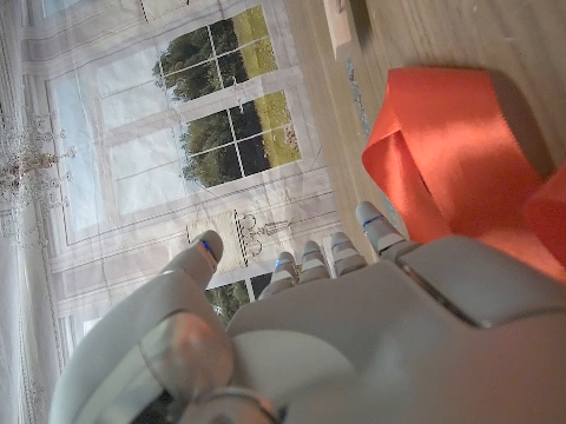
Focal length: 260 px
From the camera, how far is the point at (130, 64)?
59cm
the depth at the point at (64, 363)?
51cm
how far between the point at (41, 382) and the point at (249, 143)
65cm
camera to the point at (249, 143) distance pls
56cm
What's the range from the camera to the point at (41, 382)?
50cm
